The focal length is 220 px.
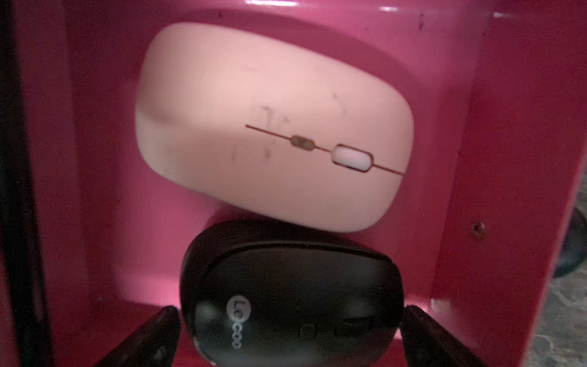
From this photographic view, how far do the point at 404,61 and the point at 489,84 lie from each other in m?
0.032

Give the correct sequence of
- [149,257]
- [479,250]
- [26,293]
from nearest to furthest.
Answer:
[26,293] → [479,250] → [149,257]

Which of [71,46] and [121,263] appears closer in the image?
[71,46]

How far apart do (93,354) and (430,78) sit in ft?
0.626

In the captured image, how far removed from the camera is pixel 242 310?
0.265 feet

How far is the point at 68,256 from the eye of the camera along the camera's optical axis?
0.101m

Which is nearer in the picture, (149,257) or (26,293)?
(26,293)

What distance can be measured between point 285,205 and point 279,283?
27 mm

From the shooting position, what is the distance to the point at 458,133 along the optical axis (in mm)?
99

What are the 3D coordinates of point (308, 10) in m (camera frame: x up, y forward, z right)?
(0.065, 0.091, 0.006)

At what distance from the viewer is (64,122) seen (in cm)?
9.4

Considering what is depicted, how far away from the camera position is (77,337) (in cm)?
10.4

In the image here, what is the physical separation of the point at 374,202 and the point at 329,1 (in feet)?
0.248

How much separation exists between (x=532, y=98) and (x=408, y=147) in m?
0.036

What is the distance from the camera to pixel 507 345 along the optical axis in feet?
0.240

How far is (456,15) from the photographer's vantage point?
9.0cm

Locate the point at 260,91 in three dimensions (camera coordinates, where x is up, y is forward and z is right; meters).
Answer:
(0.029, 0.075, -0.011)

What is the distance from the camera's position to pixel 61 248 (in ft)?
0.319

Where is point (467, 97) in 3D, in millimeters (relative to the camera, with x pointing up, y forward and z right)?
(34, 97, 74)

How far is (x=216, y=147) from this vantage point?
3.08 inches

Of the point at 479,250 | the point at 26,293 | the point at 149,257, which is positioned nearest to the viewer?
the point at 26,293

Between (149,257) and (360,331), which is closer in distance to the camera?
(360,331)

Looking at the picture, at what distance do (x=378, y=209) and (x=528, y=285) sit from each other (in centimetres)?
4.7
